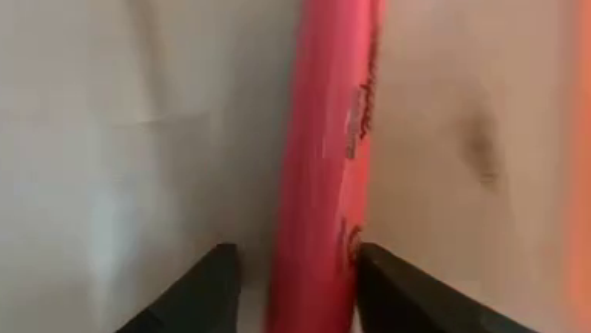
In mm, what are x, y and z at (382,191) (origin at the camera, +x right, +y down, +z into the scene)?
(20, 6, 117)

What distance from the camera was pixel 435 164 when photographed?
119 millimetres

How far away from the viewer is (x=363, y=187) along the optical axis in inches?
4.03

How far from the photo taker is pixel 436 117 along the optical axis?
0.395 ft

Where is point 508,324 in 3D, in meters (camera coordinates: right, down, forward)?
(0.030, 0.022, 0.071)

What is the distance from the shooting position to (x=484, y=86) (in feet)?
0.402

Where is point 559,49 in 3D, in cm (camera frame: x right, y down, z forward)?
(6.3, -2.8, 12.6)

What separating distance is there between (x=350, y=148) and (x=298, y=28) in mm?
36

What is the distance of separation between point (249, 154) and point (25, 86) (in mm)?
53

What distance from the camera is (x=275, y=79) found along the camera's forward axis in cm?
11.6

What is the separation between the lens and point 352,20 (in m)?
0.102

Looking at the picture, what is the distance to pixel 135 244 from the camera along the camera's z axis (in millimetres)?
109

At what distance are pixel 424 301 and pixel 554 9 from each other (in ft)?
0.285

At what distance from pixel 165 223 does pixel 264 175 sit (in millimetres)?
25

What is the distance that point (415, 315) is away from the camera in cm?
7.7

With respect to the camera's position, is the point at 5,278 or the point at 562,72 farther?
the point at 562,72

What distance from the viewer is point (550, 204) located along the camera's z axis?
0.122 meters

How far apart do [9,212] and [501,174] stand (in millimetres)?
112
